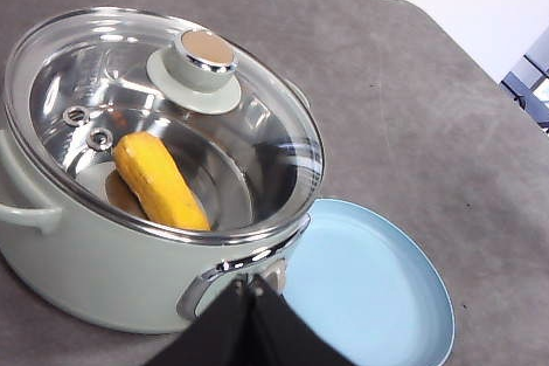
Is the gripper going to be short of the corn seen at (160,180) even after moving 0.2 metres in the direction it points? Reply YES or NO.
YES

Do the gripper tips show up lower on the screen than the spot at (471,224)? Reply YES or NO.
YES

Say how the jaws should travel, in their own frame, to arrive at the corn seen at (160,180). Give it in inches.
left 3, down 3, forward 10

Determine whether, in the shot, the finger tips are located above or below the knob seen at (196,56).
below

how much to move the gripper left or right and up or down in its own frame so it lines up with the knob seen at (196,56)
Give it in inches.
left 1, up 1

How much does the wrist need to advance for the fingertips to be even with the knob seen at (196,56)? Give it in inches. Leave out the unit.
9

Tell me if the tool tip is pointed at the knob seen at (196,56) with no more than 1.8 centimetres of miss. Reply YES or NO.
NO

